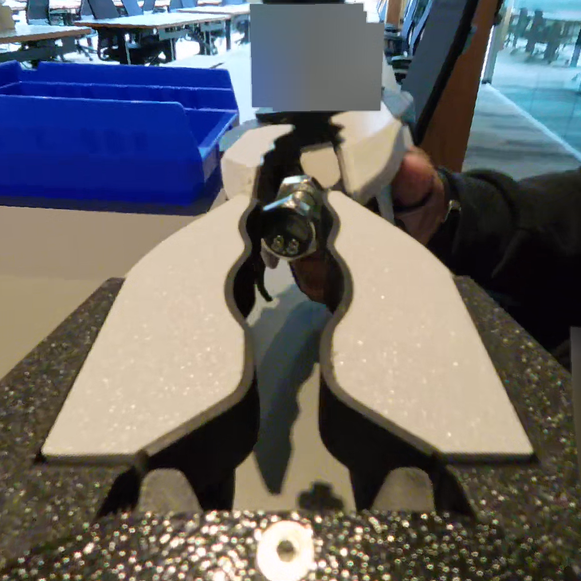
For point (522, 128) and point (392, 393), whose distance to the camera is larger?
Point (522, 128)
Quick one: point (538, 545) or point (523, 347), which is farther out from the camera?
Point (523, 347)
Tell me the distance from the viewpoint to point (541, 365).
~80 millimeters
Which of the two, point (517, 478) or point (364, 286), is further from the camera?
Point (364, 286)
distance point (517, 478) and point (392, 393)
~20 millimeters
